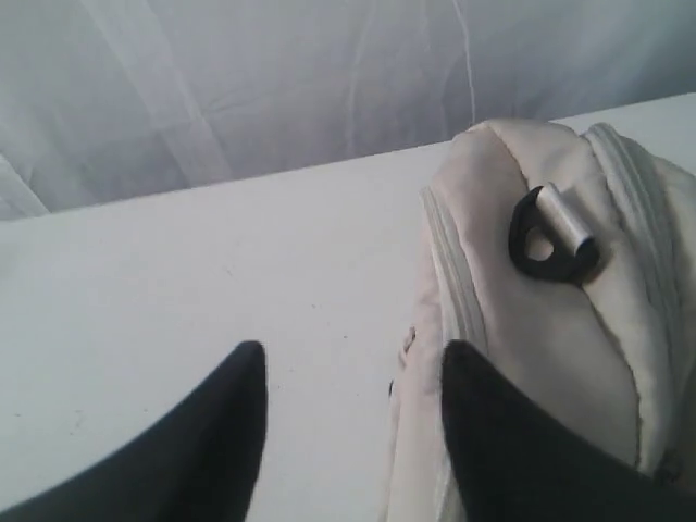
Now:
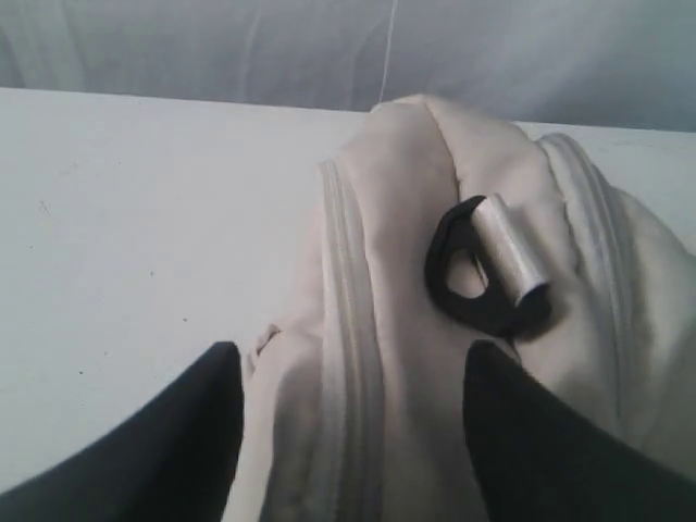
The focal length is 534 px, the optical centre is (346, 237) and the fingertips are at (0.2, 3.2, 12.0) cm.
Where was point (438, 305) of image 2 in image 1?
[521, 270]
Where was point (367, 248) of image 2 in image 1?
[461, 241]
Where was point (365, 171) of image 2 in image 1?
[452, 188]
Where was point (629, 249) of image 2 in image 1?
[661, 199]
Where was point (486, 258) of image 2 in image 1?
[549, 229]
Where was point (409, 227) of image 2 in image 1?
[491, 220]
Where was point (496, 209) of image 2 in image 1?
[551, 193]
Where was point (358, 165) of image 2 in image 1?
[447, 185]
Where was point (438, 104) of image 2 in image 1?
[500, 125]
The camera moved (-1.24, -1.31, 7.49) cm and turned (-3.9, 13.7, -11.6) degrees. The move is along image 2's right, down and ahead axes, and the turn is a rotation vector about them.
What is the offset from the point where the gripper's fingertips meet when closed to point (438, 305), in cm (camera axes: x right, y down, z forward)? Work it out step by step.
In image 1: (521, 270)
Lens distortion: small
Corrected for the turn = (521, 270) rotated by (3.9, -13.7, 11.6) degrees = (382, 253)
Disparity in x = 382 - 438 = -56 px
Pixels from centre = 382 - 346 = 36 px
Depth = (focal length · move right - pixels from centre · move ahead) / disparity = (534 · (-1.24) - 36 · 7.49) / (-56) = (-662.16 - 269.64) / (-56) = -931.8 / (-56) = 16.6 cm
Right of the camera = (x - centre x) · depth / focal length = (438 - 346) · 16.6 / 534 = 2.9 cm
Down from the camera = (y - centre y) · depth / focal length = (305 - 237) · 16.6 / 534 = 2.1 cm
Offset = (right, down, depth) - fingertips = (2.9, 2.1, 16.6) - (0.2, 3.2, 12.0) = (2.7, -1.1, 4.6) cm
Between the fingers? no
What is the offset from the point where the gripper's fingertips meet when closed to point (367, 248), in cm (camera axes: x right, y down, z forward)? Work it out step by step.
In image 1: (461, 241)
Lens distortion: small
Corrected for the turn = (461, 241) rotated by (3.9, -13.7, 11.6) degrees = (333, 215)
Disparity in x = 333 - 367 = -34 px
Pixels from centre = 333 - 346 = -13 px
Depth = (focal length · move right - pixels from centre · move ahead) / disparity = (534 · (-1.24) - (-13) · 7.49) / (-34) = (-662.16 - (-97.37)) / (-34) = -564.79 / (-34) = 16.6 cm
Right of the camera = (x - centre x) · depth / focal length = (367 - 346) · 16.6 / 534 = 0.7 cm
Down from the camera = (y - centre y) · depth / focal length = (248 - 237) · 16.6 / 534 = 0.3 cm
Offset = (right, down, depth) - fingertips = (0.7, 0.3, 16.6) - (0.2, 3.2, 12.0) = (0.5, -2.9, 4.6) cm
Between the fingers? no
